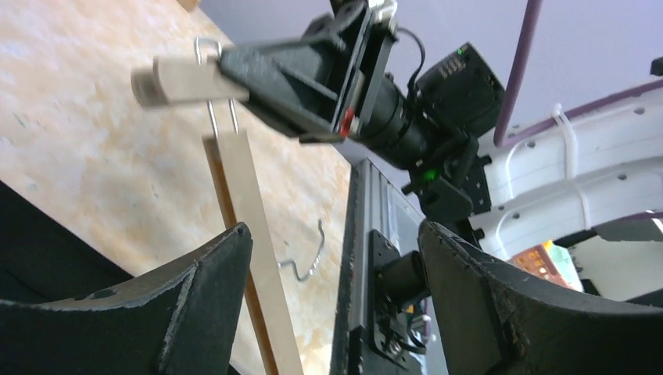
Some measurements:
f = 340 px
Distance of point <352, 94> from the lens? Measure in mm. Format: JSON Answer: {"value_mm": 223}
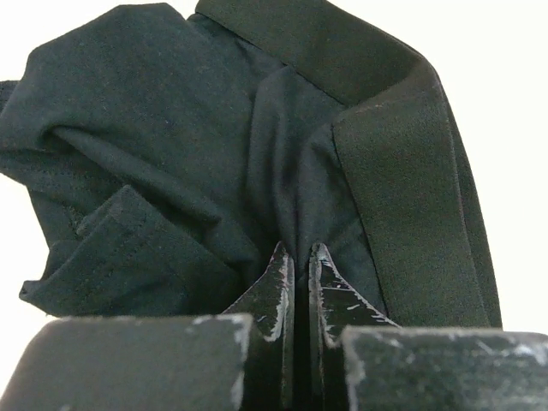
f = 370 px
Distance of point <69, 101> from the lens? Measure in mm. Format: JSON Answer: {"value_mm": 135}
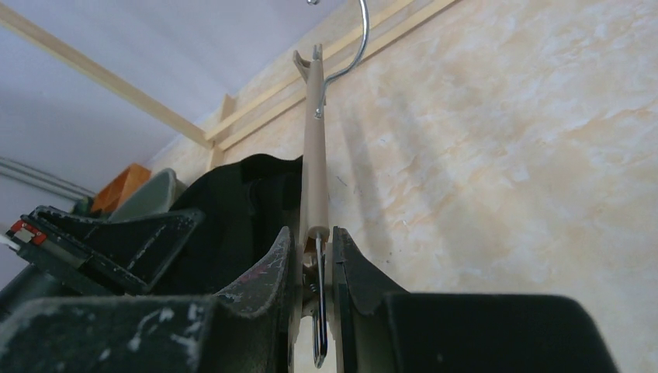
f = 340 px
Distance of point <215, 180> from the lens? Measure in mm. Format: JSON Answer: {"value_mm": 318}
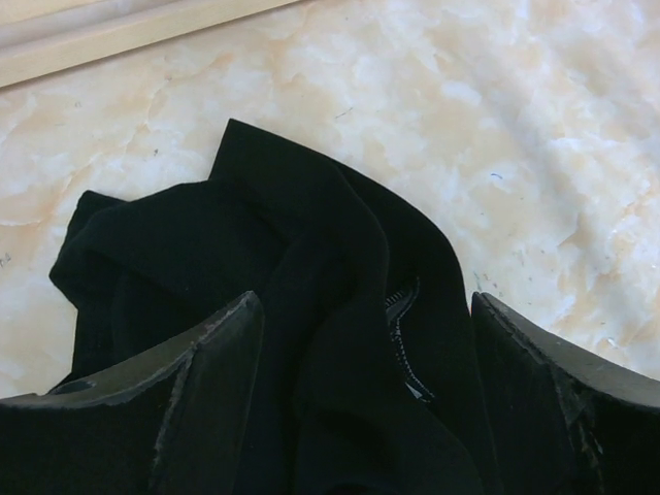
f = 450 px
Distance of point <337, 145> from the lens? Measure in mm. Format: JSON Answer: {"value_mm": 250}
